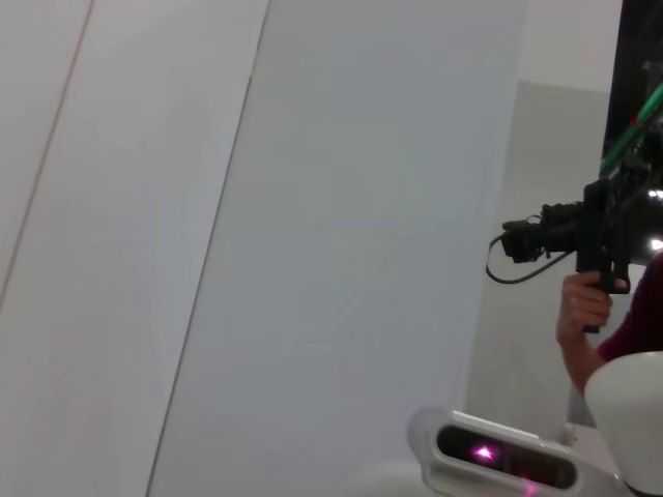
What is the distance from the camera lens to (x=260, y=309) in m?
0.847

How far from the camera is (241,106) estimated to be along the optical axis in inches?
34.81

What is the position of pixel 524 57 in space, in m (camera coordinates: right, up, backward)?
(0.453, 0.441, -1.443)

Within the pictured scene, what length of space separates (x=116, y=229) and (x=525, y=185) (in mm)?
1060

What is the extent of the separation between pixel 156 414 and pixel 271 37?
0.535 m

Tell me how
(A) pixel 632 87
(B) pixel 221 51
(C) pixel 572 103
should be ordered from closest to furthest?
1. (B) pixel 221 51
2. (C) pixel 572 103
3. (A) pixel 632 87

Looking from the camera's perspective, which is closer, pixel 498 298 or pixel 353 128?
pixel 353 128

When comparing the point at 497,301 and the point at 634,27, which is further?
the point at 634,27

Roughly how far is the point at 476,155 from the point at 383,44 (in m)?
0.201

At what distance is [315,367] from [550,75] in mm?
969

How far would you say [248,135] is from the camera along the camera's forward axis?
878mm

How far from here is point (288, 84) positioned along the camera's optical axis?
0.884 metres

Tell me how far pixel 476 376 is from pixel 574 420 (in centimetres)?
27.3

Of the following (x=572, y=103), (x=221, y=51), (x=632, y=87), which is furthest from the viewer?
(x=632, y=87)

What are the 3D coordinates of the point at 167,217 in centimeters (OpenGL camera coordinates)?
(-18.4, 3.9, -73.9)

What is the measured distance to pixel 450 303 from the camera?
33.06 inches

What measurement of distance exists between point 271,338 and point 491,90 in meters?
0.450

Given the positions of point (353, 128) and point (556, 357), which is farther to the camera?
point (556, 357)

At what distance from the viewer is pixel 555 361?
5.569 ft

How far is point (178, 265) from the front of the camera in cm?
78.9

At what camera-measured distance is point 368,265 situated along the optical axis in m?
0.849

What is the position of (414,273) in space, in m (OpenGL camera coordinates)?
(0.121, -0.030, -0.845)

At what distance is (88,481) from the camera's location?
0.669 metres
